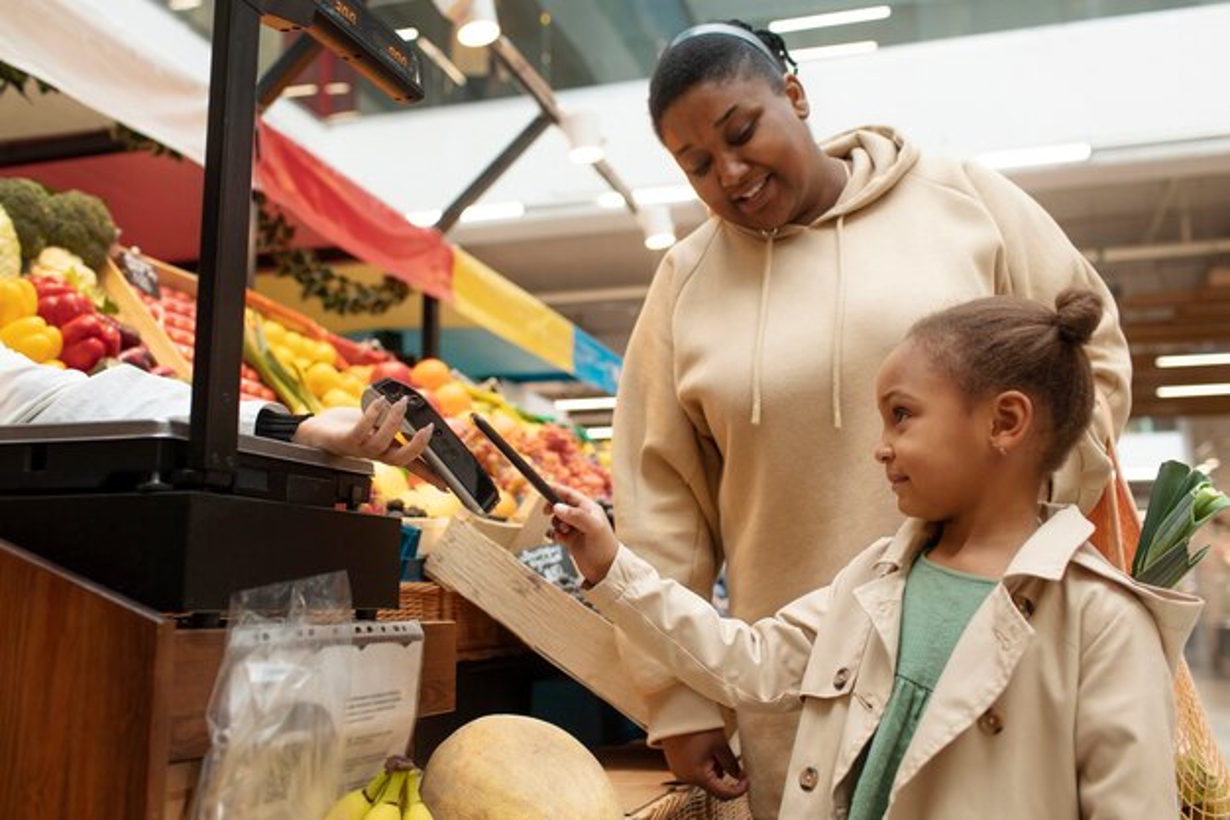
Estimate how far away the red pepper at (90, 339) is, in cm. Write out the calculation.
Edge pixels: (62, 343), (120, 343)
Actual size ≈ 12.1 cm
Size in the image = 120 - 62 = 58 px
Focal length ≈ 1170 px
Distance = focal length × actual size / size in the image = 1170 × 12.1 / 58 = 244.1 cm
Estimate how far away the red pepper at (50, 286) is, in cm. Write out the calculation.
Edge pixels: (29, 278), (78, 292)
Actual size ≈ 11.1 cm
Size in the image = √((78 - 29)² + (292 - 278)²) = 51 px
Distance = focal length × actual size / size in the image = 1170 × 11.1 / 51 = 254.6 cm
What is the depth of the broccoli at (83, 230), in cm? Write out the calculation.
Edge pixels: (47, 200), (117, 244)
Actual size ≈ 21.7 cm
Size in the image = √((117 - 47)² + (244 - 200)²) = 83 px
Distance = focal length × actual size / size in the image = 1170 × 21.7 / 83 = 305.9 cm
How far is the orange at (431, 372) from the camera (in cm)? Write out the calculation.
Edge pixels: (409, 375), (452, 375)
Actual size ≈ 15.5 cm
Size in the image = 452 - 409 = 43 px
Distance = focal length × actual size / size in the image = 1170 × 15.5 / 43 = 421.7 cm
